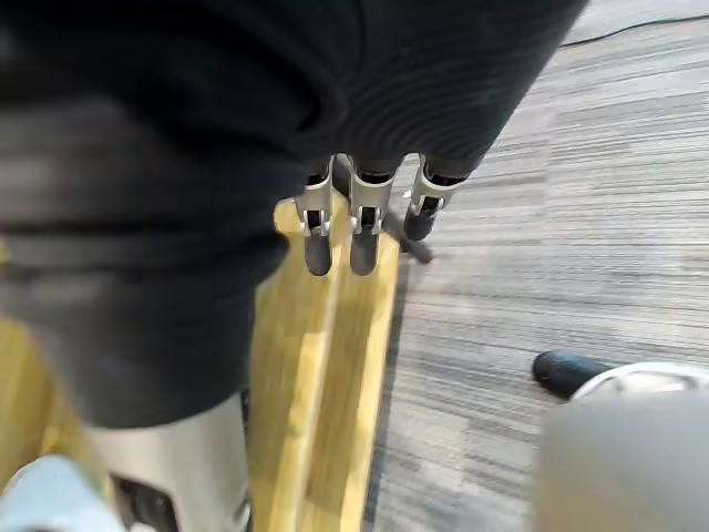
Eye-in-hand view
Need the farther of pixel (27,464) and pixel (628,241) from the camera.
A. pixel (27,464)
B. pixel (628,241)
B.

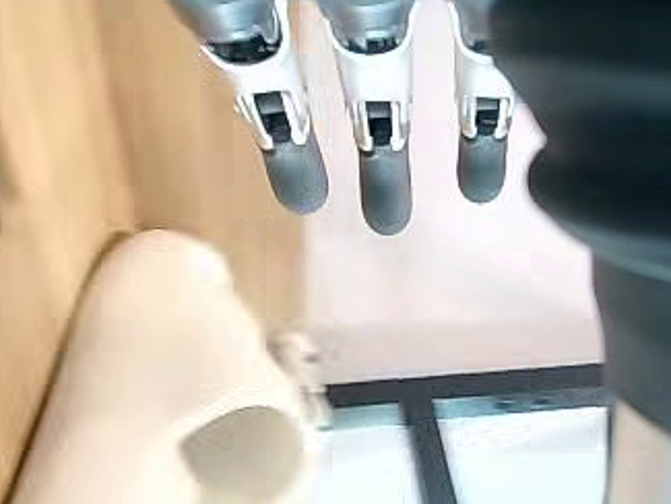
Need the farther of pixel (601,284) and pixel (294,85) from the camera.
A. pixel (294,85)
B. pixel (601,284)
A.

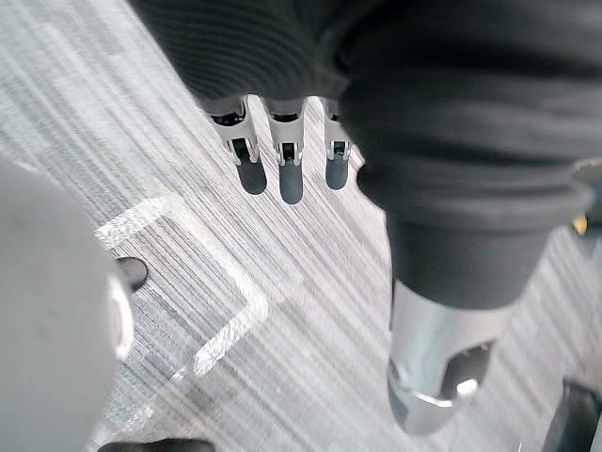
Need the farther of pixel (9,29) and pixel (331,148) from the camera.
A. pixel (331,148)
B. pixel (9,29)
B.

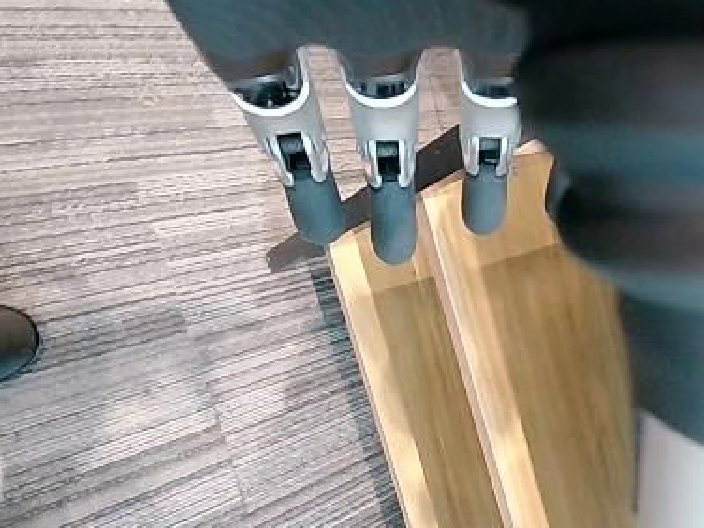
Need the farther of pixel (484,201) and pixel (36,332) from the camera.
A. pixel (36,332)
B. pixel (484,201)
A.

